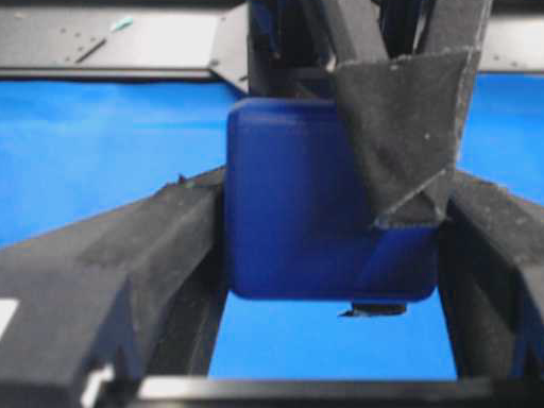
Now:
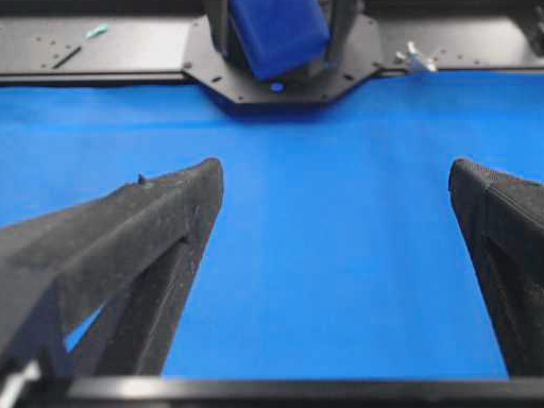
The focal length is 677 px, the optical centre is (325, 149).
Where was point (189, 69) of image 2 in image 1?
[216, 67]
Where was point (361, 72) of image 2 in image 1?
hidden
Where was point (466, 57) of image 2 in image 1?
[503, 59]
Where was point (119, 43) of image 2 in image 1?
[145, 36]
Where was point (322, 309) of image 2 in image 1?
[347, 325]
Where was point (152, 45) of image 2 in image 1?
[178, 39]
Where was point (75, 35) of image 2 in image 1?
[100, 27]
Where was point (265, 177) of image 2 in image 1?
hidden
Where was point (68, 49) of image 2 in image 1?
[93, 42]
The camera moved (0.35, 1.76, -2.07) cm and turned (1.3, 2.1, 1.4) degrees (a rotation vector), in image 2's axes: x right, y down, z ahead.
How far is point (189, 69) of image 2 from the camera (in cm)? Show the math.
Same point in image 1: (216, 67)
Lens distortion: small
Corrected for the turn = (216, 67) rotated by (-1.3, -2.1, -1.4) degrees = (189, 85)
Parallax in y = 85 - 69 = 16 px
Pixels from centre = 85 - 149 = -64 px
Depth = (focal length * move down - pixels from centre * move ahead) / parallax = (677 * 1.76 - (-64) * (-2.07)) / 16 = (1191.52 - 132.48) / 16 = 1059.04 / 16 = 66.2 cm
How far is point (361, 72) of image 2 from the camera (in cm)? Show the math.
Same point in image 1: hidden, so can't triangulate
Depth by eye ≈ 67.1 cm
